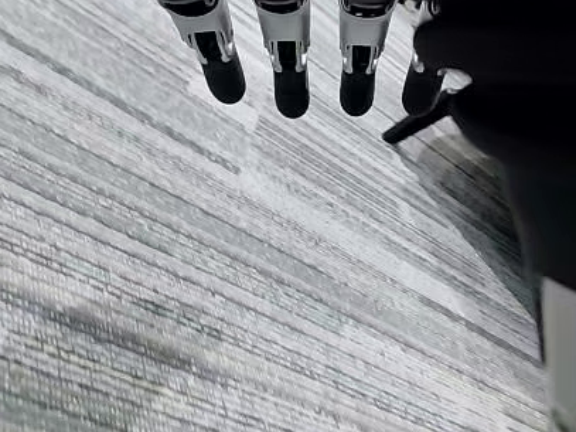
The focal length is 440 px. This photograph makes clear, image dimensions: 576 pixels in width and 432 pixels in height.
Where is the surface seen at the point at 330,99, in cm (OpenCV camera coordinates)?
(6.3, -17.1, 64.2)

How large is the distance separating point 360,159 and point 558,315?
0.53m

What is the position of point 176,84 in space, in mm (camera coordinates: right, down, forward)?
(-110, -130, 441)

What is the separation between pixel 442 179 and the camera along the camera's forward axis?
714 millimetres

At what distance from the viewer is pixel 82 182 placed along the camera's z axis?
0.32 metres

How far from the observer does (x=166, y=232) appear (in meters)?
0.34

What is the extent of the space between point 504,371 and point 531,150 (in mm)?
522

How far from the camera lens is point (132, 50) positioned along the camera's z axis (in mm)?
428

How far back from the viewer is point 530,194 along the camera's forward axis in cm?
6.3

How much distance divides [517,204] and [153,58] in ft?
1.43

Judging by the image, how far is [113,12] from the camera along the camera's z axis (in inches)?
17.45

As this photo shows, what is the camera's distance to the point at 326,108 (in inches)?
24.42

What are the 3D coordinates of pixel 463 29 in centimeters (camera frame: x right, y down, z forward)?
(2.4, -2.6, 5.9)

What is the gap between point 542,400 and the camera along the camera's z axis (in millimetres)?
509

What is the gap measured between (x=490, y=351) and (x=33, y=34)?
21.54 inches

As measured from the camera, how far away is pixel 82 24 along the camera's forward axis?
1.330 feet
